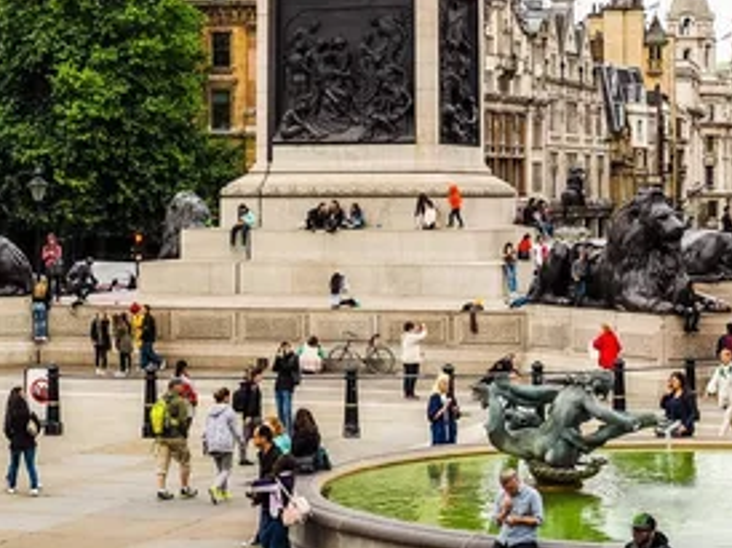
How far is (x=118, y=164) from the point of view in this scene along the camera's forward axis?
76039 mm

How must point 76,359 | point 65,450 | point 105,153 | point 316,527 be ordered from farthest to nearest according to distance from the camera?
point 105,153
point 76,359
point 65,450
point 316,527

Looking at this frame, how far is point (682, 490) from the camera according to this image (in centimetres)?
2140

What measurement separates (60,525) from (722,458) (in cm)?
768

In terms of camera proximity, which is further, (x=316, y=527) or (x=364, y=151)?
(x=364, y=151)

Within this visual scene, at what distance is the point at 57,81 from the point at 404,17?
36.3 m

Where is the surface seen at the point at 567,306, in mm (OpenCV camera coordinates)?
(3644, 574, 37541)

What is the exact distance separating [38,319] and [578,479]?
71.0 ft

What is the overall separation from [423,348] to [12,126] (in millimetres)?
42609

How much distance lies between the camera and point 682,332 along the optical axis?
119 ft

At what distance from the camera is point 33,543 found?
20327 millimetres

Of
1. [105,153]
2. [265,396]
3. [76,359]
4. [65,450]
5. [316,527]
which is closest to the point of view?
[316,527]

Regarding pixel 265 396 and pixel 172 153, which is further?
pixel 172 153

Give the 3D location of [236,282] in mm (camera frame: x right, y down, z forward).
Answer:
(-2587, 159, 41224)

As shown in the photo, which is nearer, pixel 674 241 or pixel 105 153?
pixel 674 241

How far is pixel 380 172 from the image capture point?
41694mm

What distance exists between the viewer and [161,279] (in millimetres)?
42146

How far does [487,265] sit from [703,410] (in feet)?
28.7

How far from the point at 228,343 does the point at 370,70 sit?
6800 millimetres

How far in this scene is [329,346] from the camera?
3777cm

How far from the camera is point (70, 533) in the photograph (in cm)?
2093

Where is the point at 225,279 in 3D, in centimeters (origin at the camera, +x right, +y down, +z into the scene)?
(-281, 11, 4131)

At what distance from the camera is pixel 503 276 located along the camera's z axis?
132 ft
